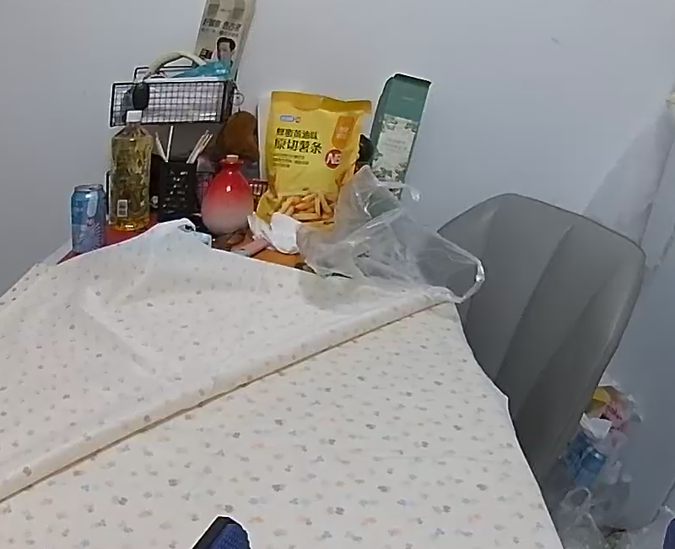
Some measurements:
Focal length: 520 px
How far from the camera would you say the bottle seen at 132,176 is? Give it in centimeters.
97.0 centimeters

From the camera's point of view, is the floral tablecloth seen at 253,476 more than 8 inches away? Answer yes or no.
yes

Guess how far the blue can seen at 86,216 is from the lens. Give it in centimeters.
82.5 centimeters

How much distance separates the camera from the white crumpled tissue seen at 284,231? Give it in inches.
38.4 inches

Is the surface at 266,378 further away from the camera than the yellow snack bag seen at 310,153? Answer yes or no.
no

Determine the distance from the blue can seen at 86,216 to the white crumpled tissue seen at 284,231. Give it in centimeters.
37.1 centimeters

